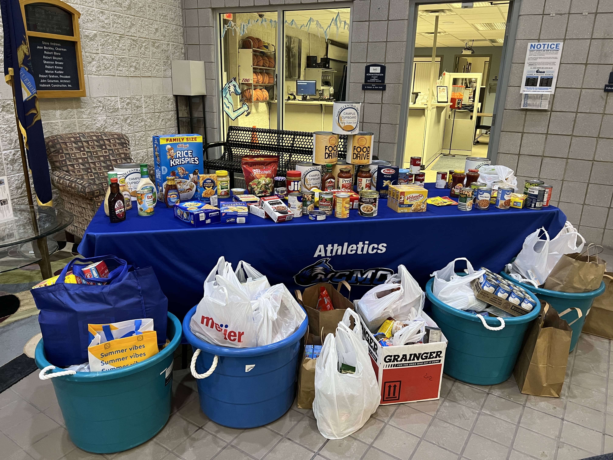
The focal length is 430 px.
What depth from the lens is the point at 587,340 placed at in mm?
2768

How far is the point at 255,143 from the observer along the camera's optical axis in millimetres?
4793

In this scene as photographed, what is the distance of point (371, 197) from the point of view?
2395mm

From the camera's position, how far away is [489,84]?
13.8 metres

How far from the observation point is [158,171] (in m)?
2.56

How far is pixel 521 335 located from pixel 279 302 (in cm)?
129

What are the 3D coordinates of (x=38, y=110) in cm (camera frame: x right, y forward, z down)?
(-198, 320, -88)

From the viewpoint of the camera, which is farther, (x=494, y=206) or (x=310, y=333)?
(x=494, y=206)

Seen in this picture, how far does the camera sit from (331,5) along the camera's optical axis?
4.70m

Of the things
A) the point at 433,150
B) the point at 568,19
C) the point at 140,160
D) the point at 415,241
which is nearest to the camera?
the point at 415,241

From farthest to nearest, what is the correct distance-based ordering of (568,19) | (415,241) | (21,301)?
(568,19)
(21,301)
(415,241)

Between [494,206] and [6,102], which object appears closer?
[494,206]

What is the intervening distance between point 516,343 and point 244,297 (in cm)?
145

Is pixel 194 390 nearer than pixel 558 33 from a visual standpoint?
Yes

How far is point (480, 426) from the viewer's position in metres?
2.03

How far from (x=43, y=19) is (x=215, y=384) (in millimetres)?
3586

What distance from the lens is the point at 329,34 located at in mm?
4906

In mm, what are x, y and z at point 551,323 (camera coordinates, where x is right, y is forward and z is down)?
(1268, 2238, 485)

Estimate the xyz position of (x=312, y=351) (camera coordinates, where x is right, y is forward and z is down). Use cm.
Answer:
(3, 214, 60)

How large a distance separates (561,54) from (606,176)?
3.90ft

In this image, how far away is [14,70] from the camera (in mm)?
2967

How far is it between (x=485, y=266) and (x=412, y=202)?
0.65 meters

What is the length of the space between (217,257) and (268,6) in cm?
387
